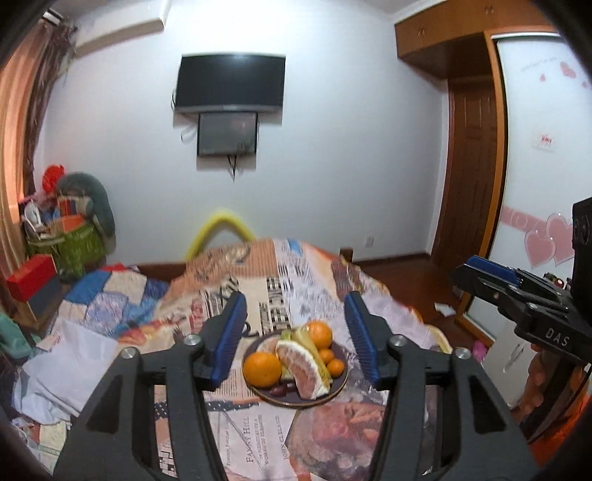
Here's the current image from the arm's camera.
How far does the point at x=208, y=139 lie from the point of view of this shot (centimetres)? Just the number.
129.3
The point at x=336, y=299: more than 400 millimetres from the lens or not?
Yes
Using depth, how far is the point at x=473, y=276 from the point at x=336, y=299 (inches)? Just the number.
20.3
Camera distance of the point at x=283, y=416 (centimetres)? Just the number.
27.1
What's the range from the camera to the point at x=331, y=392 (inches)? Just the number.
12.3
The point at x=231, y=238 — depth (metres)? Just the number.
1.638
